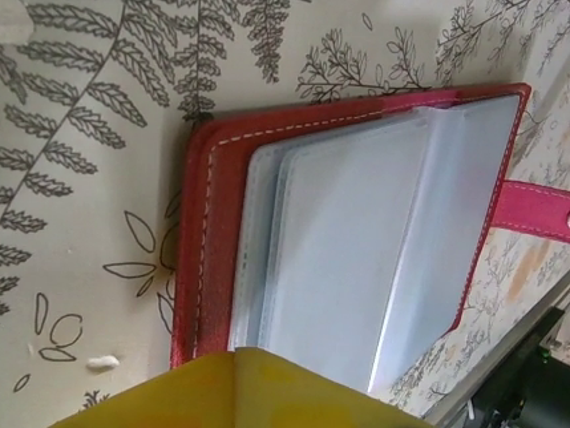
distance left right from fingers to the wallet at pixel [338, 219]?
Right 2.2 centimeters.

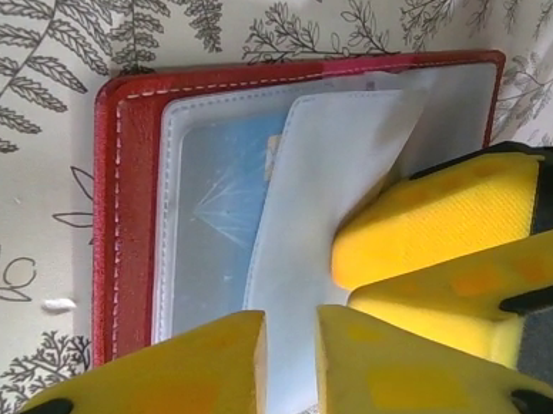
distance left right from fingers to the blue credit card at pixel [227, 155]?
Left 1.4 centimeters.

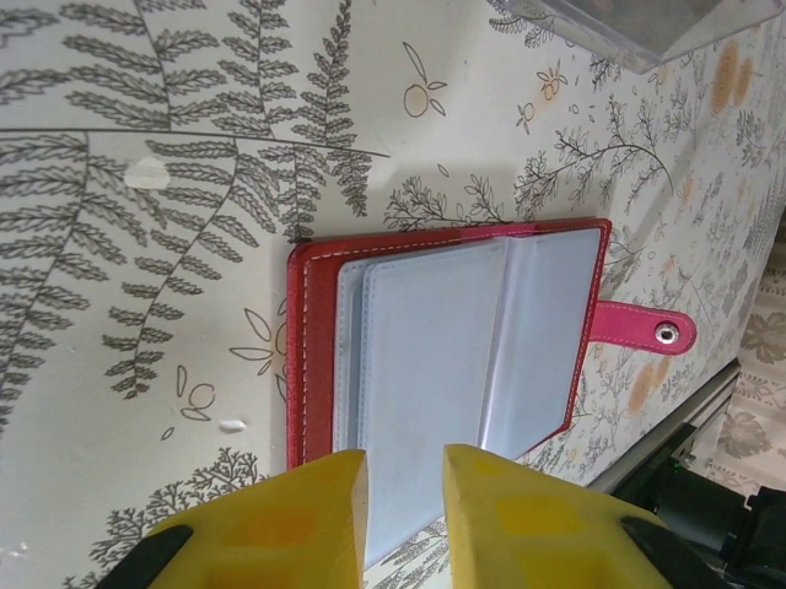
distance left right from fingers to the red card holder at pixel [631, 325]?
Right 11.0 centimeters.

